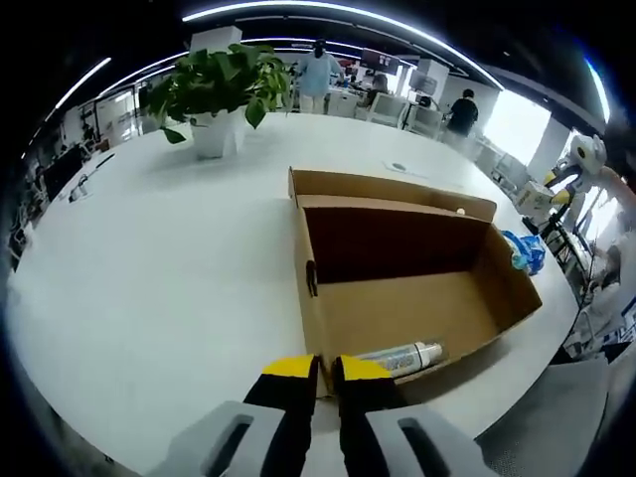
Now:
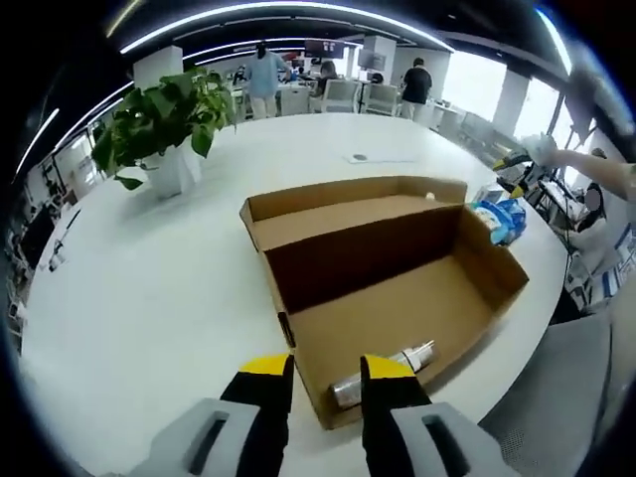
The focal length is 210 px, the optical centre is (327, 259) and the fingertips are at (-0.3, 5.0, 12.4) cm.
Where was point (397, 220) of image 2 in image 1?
[430, 216]
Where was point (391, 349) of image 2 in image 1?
[404, 340]
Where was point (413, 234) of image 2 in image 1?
[441, 236]
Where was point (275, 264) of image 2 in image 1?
[311, 226]
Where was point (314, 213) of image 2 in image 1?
[351, 198]
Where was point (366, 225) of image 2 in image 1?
[401, 212]
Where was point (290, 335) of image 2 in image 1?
[313, 287]
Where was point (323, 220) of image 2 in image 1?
[360, 202]
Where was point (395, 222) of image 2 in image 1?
[427, 218]
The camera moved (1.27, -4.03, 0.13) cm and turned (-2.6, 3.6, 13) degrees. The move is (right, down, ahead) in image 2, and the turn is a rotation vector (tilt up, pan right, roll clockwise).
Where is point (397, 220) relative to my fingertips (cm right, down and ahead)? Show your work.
Same point in image 1: (430, 216)
Lens distortion: too large to triangulate
Depth: about 22.6 cm
Right of the camera: about 8.0 cm
Down from the camera: about -4.4 cm
Offset = (right, down, depth) - fingertips = (8.0, -4.4, 22.6) - (-0.3, 5.0, 12.4) = (8.3, -9.4, 10.2) cm
Is that point where the fingertips would close? no
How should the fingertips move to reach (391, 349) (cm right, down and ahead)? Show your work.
Same point in image 1: (404, 340)
Lens distortion: too large to triangulate
Depth: about 21.4 cm
Right of the camera: about 7.2 cm
Down from the camera: about 10.2 cm
Offset = (right, down, depth) - fingertips = (7.2, 10.2, 21.4) - (-0.3, 5.0, 12.4) = (7.5, 5.2, 9.0) cm
Is that point where the fingertips would close? no
